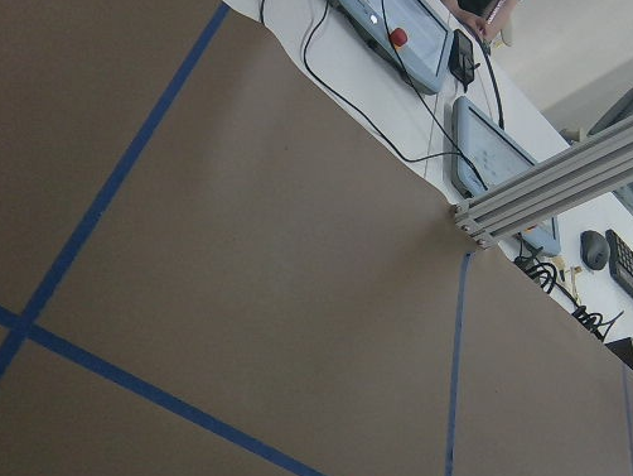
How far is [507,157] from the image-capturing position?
1119mm

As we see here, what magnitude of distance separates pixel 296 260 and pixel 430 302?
18.9 cm

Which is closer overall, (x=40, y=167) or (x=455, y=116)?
(x=40, y=167)

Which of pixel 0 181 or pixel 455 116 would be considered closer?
pixel 0 181

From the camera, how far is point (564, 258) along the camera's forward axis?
118.0 centimetres

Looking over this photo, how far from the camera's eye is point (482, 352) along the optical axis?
0.678 m

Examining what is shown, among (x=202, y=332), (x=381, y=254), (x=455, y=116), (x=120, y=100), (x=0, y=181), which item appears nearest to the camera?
(x=0, y=181)

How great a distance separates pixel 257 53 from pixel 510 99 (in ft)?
2.830

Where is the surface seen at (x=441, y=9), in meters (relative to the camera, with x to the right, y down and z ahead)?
(0.264, -0.480, 1.238)

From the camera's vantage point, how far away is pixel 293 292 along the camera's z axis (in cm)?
52.3

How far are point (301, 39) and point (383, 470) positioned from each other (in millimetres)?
618

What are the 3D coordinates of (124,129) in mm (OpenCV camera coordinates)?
(-152, -86, 473)

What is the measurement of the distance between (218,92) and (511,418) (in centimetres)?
48.1

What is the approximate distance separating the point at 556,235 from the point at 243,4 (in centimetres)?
71.4

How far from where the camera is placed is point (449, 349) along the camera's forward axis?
0.640 m

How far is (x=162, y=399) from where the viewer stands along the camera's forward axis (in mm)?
405

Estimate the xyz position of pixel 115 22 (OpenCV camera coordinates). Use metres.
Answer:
(-0.171, -0.184, 0.510)

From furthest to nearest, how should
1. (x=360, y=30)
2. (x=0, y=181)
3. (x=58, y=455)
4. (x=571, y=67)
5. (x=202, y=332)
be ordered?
(x=571, y=67) > (x=360, y=30) > (x=202, y=332) > (x=0, y=181) > (x=58, y=455)

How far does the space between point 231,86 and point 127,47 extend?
103mm

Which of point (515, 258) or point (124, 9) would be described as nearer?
point (124, 9)

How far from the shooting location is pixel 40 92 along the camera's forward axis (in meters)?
0.437

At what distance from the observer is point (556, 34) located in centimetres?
254.5

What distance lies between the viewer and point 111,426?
0.376 m
